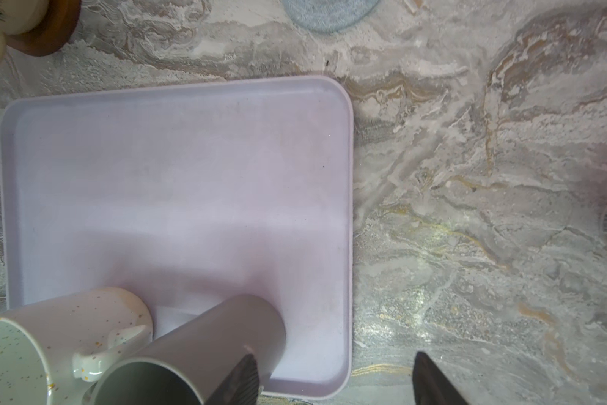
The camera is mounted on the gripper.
Would cropping away the right half of this picture keep the wooden disc at (46,38) in view?
Yes
Stitching this image onto the right end of a panorama, would the wooden disc at (46,38) sit nearer the stitch line than the far edge?
Yes
